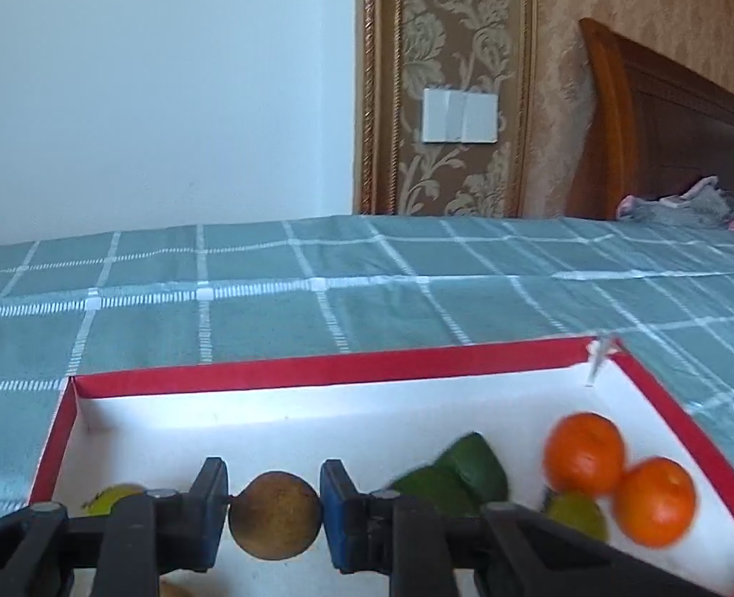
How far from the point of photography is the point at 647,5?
47.10 inches

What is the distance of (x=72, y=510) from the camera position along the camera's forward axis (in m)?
0.19

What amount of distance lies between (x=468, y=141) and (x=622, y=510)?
795 mm

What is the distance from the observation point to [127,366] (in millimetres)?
313

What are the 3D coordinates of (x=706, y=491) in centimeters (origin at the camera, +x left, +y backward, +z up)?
(-18.7, -22.8, -9.6)

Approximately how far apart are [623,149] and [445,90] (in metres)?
0.50

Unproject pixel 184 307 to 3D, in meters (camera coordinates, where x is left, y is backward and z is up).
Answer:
(0.138, -0.387, -0.006)

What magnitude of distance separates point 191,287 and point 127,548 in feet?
1.17

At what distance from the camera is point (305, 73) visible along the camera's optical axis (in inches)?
30.88

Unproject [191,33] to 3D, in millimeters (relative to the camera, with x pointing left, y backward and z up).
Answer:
(235, -665, 385)

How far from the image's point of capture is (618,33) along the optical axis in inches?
45.47

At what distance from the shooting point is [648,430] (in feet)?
0.92

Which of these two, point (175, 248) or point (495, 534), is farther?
point (175, 248)

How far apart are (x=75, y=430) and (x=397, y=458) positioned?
0.530ft

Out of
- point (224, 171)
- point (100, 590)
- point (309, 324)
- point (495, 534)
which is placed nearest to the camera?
point (100, 590)

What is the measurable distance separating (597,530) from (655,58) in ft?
4.76

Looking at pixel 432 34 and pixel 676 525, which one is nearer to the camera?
pixel 676 525

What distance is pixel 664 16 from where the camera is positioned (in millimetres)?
1265

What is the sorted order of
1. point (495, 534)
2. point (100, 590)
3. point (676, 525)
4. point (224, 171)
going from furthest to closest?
point (224, 171)
point (676, 525)
point (495, 534)
point (100, 590)

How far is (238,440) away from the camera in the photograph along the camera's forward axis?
25.5 cm

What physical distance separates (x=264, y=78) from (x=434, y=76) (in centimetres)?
28.0

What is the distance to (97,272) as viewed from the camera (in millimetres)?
435

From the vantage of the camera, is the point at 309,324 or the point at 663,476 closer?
the point at 663,476
